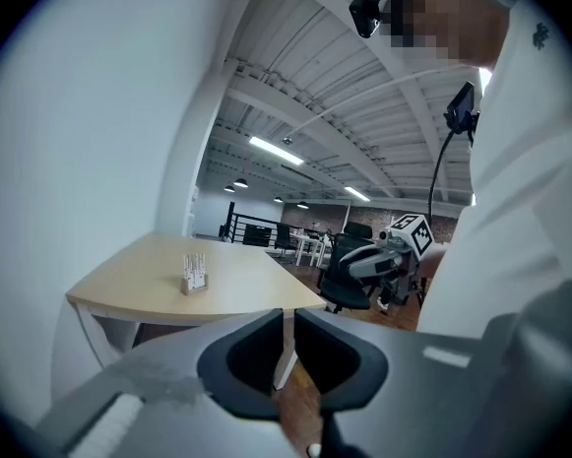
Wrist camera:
For this image, is the spot at (328, 185) less than 20 feet away from the camera?
Yes.
From this vantage point, how far off is the spot at (361, 111)? A rough figure will do.
6 feet.
Estimate how far the spot at (328, 288) lies from the spot at (328, 185) in the physical scene. A rough figure will do.
14 feet.
What depth would a depth sensor at the camera report for the spot at (326, 245)? A rough figure will do.
13 feet.
